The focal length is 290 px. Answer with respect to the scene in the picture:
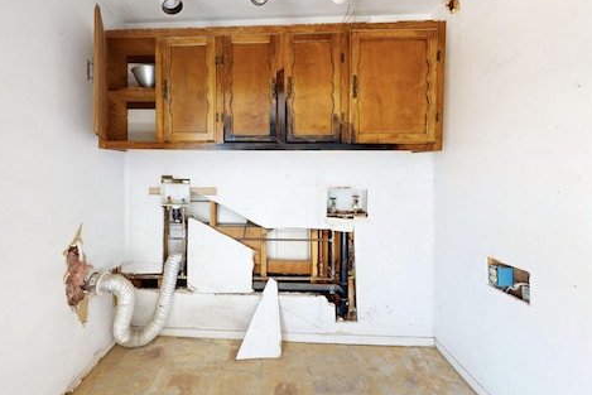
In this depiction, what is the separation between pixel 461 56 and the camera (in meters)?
1.89

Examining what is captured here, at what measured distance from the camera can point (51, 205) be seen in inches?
54.0

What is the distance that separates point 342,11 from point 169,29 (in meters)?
1.24

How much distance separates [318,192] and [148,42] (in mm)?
1606

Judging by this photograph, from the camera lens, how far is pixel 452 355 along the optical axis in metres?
2.20

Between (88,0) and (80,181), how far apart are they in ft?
3.72

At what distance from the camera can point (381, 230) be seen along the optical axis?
93.3 inches

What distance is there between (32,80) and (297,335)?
231 centimetres

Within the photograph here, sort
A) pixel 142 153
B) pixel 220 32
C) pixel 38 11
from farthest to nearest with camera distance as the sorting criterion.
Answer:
1. pixel 142 153
2. pixel 220 32
3. pixel 38 11

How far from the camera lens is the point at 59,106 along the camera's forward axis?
1390mm

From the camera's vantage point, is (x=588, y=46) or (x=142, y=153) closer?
(x=588, y=46)

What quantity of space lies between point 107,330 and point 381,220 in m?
2.14

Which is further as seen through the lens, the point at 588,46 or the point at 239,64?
the point at 239,64

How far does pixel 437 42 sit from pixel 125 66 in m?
2.07

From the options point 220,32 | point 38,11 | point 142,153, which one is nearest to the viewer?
point 38,11

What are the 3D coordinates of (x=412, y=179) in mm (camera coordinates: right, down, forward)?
(837, -152, 2354)

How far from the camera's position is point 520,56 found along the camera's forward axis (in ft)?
4.85

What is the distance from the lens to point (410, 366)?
7.16 feet

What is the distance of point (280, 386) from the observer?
1.87 m

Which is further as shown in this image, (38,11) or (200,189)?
(200,189)

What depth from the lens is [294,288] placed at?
7.83 feet

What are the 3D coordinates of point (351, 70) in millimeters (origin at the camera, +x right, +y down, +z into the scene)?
(326, -803, 1829)

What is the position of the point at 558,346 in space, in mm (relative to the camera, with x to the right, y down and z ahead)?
(1039, 589, 1430)
